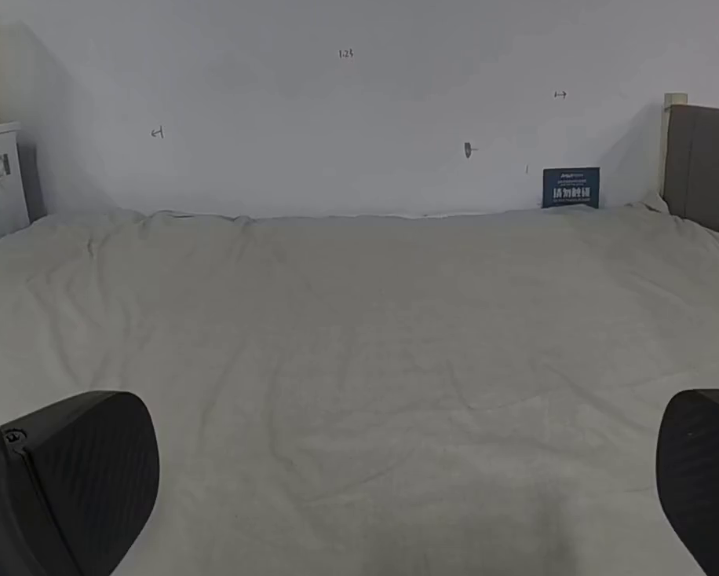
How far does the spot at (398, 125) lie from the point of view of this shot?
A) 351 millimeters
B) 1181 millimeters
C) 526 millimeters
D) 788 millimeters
B
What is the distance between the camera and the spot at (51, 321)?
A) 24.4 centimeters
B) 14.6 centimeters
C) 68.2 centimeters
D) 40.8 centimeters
C
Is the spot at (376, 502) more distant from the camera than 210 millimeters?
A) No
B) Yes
B
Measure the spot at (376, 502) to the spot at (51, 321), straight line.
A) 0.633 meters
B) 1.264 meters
A
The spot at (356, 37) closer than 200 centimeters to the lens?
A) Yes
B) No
A
